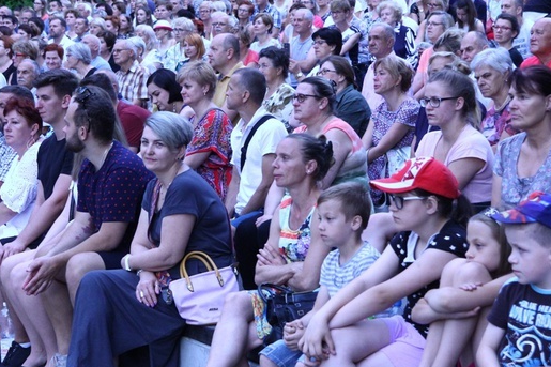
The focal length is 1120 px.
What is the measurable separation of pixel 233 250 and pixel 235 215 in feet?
4.43

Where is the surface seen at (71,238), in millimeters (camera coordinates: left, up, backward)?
(1194, -319, -6518)

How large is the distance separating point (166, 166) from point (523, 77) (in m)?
1.90

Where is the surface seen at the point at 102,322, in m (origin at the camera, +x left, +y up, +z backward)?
(0.88, -0.71, -5.66)

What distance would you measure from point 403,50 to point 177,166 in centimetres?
620

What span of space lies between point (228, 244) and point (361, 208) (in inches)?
46.5

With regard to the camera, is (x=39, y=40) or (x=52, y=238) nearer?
(x=52, y=238)

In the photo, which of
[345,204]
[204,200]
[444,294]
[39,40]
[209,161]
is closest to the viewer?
[444,294]

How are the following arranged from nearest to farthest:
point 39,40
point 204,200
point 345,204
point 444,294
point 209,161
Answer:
1. point 444,294
2. point 345,204
3. point 204,200
4. point 209,161
5. point 39,40

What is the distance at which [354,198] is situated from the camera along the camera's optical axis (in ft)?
16.1

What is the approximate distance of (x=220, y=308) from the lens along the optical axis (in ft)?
19.0

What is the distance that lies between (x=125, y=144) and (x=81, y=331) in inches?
56.6

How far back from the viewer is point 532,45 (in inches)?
302

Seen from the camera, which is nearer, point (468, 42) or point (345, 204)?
point (345, 204)

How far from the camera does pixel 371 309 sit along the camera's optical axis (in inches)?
177

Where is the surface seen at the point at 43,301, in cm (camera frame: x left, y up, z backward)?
(138, -70, -662)

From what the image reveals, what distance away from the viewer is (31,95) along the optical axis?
7.93m

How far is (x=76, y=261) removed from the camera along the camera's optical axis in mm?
6162

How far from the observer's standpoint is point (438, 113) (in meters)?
5.73

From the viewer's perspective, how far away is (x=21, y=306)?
6837mm

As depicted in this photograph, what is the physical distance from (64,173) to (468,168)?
9.08ft

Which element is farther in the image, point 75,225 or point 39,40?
point 39,40

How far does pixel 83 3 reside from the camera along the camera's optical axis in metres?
19.7
